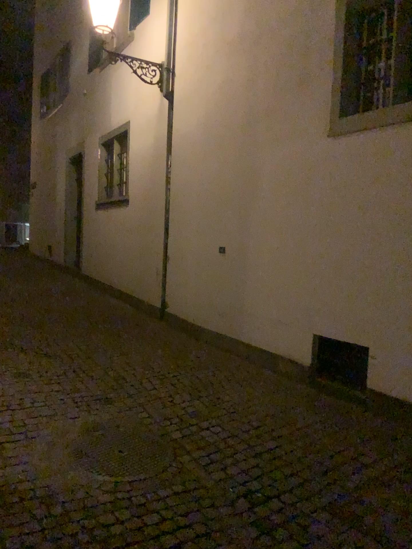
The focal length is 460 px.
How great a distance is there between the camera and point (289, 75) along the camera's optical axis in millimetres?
4602

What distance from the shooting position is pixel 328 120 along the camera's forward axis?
4.24 m

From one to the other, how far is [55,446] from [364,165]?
3272mm

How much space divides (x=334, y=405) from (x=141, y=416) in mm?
1624

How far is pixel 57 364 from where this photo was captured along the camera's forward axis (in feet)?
15.4

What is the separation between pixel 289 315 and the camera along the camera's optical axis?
463 centimetres

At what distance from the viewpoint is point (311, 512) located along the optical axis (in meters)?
2.54

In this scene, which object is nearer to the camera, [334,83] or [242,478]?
[242,478]

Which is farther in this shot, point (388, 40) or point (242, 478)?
point (388, 40)

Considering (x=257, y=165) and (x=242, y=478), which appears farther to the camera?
(x=257, y=165)

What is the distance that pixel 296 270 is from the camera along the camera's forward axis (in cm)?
455

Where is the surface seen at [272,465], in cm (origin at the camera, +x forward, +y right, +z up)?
(302, 45, -130)

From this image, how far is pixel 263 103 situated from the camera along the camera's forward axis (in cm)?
488

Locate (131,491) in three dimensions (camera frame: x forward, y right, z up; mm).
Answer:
(2680, -436, -1308)

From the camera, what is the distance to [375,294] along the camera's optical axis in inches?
149

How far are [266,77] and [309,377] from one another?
10.3 feet

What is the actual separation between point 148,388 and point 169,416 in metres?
0.62

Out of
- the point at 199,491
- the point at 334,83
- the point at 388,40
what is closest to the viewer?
the point at 199,491

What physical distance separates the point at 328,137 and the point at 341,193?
1.84 ft

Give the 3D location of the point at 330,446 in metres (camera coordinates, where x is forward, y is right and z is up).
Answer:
(3.23, 0.89, -1.26)

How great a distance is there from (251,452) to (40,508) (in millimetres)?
1411

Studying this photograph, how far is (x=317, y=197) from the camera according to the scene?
4.32 m

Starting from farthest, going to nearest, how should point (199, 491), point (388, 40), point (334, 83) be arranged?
point (334, 83)
point (388, 40)
point (199, 491)
